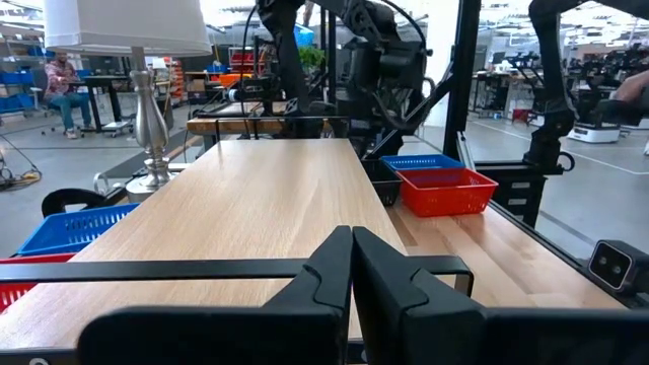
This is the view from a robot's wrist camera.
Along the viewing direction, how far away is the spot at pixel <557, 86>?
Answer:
It's 73.6 cm away.
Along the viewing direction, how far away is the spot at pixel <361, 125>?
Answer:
It's 72.5 cm away.
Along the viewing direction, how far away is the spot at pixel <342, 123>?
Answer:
It's 71.5 cm away.
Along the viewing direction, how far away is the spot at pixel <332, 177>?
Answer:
It's 35.1 cm away.
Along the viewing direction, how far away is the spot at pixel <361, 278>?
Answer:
It's 8.4 cm away.
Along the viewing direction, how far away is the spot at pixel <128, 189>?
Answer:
It's 63.3 cm away.
